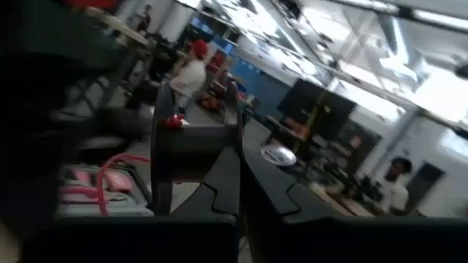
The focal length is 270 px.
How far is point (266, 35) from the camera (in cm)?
494.5
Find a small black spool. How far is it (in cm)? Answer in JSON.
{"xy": [187, 146], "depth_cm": 12.3}
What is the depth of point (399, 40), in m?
3.580
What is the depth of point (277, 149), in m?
1.061
